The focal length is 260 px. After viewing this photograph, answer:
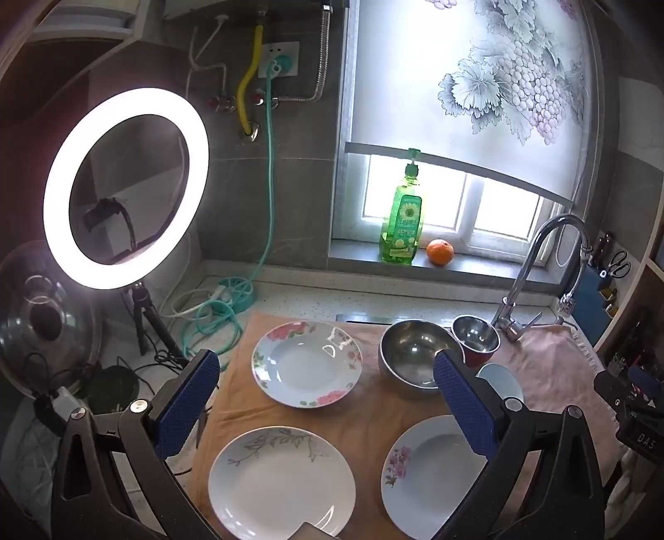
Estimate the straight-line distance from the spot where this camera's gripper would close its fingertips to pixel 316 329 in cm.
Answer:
34.0

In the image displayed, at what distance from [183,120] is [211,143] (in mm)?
293

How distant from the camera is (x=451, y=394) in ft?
0.279

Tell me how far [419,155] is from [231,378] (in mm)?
595

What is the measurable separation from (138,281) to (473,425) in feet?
1.386

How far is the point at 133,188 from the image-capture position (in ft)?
1.151

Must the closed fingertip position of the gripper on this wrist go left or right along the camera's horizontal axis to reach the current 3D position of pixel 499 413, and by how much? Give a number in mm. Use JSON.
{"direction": "right", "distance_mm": 54}

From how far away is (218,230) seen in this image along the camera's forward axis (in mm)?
617

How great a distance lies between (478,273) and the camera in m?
0.623

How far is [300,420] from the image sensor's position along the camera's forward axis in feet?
1.083

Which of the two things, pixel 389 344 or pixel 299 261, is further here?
pixel 299 261

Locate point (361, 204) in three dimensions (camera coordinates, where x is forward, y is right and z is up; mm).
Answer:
(682, 93, 196)

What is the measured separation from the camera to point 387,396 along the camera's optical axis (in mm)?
371

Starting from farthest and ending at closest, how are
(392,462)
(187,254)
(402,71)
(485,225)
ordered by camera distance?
(485,225) > (187,254) > (402,71) > (392,462)

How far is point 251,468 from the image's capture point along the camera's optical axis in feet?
0.846

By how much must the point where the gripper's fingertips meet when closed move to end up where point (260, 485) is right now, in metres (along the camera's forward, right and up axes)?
(0.109, -0.085, -0.234)

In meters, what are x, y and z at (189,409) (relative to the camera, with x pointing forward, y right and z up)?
(0.076, -0.051, -0.049)

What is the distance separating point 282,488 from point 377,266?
529 mm

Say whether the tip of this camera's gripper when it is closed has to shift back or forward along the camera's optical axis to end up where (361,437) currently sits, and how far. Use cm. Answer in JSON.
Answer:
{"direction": "forward", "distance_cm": 18.1}

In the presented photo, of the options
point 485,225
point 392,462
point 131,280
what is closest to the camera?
point 392,462

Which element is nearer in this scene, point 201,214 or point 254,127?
point 254,127

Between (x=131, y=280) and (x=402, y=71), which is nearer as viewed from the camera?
(x=131, y=280)

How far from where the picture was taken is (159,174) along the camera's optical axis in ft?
1.363

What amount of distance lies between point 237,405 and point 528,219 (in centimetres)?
100.8

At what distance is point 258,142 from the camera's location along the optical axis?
49.1 centimetres

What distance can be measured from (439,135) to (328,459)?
0.674m

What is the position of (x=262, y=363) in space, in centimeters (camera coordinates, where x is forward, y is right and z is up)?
(39.1, -10.5, -14.1)
